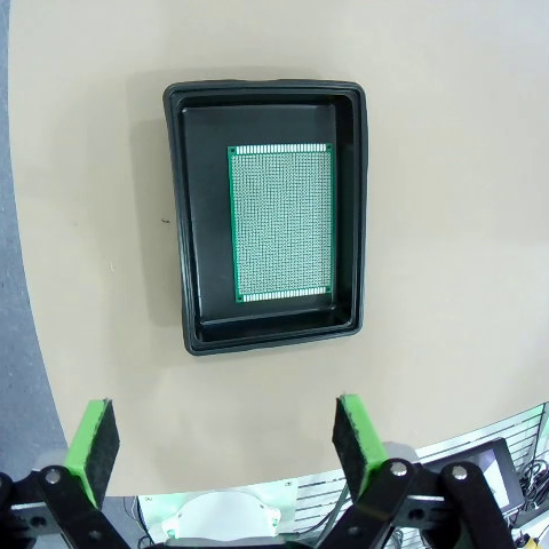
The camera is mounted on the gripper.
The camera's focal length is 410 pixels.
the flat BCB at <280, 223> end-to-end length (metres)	0.120
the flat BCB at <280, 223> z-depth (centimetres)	30.6
